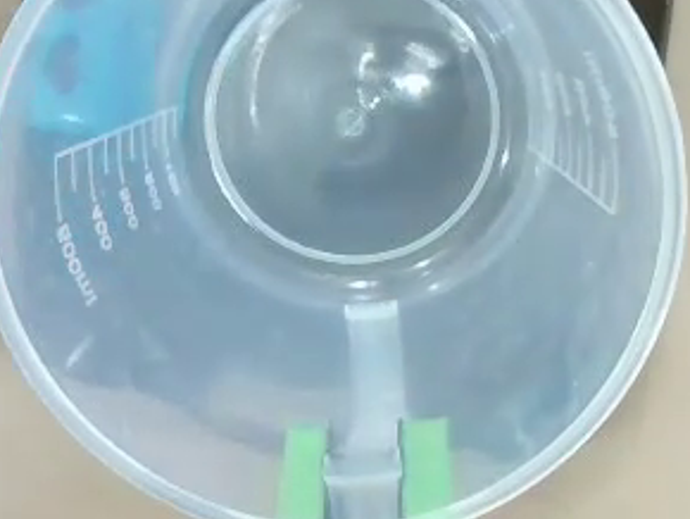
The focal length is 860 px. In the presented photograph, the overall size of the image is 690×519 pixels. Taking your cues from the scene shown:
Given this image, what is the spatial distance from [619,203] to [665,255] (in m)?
0.018

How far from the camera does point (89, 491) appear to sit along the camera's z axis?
1.504 feet

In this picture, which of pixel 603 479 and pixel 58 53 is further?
pixel 603 479

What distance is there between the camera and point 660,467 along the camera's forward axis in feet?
1.375

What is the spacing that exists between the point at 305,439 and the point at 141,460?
1.26 inches

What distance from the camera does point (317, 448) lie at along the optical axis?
0.446ft

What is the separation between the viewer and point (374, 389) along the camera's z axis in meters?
0.156

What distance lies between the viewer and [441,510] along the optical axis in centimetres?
11.6

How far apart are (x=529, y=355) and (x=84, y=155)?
7.8 cm

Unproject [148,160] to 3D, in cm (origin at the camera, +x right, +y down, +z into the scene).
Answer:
(-3.5, -1.7, 15.0)

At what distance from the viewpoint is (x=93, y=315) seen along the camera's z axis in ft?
0.414

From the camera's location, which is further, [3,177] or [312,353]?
[312,353]

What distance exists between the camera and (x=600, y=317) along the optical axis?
12.2cm

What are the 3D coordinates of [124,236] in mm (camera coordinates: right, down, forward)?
(-37, -4, 142)

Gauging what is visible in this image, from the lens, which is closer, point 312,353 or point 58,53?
point 58,53

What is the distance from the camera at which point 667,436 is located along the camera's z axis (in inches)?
16.32

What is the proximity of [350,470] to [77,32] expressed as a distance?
0.248ft
